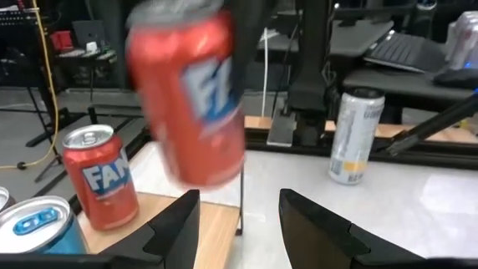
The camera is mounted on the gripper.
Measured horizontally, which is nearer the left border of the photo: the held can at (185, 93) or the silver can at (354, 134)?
the held can

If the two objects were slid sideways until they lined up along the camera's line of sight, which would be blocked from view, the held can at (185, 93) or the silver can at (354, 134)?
the silver can

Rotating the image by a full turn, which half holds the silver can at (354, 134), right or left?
right

